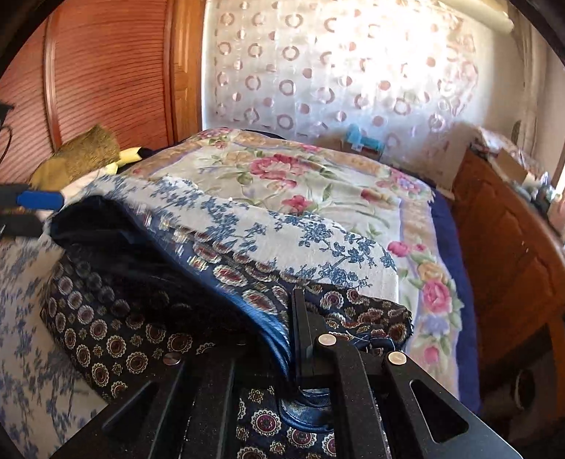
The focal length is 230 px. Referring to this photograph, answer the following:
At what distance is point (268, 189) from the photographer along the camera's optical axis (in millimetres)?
848

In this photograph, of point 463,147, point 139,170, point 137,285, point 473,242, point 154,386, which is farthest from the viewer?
point 463,147

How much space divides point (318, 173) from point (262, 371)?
0.984m

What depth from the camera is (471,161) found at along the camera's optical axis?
128.4cm

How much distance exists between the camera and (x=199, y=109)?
1.976 meters

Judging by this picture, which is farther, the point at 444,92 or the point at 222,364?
the point at 444,92

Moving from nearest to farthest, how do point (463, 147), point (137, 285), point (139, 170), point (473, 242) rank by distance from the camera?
point (137, 285)
point (139, 170)
point (473, 242)
point (463, 147)

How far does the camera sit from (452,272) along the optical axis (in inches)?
23.56

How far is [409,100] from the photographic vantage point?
1375mm

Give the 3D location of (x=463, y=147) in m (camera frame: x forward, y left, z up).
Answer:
(1.371, -1.494, 0.699)

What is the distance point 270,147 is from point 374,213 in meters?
0.666

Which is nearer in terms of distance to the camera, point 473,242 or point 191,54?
point 473,242

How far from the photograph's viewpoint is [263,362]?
0.067 metres

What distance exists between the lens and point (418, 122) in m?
1.440

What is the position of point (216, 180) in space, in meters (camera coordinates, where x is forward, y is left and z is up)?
(0.861, 0.255, 0.190)

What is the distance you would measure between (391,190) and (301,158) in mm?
456

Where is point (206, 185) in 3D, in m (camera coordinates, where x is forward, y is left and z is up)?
(0.826, 0.285, 0.168)

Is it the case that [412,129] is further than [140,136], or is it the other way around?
[412,129]

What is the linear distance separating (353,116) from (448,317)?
1.650 m

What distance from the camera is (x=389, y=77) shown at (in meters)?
1.341

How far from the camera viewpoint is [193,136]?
1226mm

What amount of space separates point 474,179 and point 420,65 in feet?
3.140

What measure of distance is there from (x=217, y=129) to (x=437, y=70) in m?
1.690
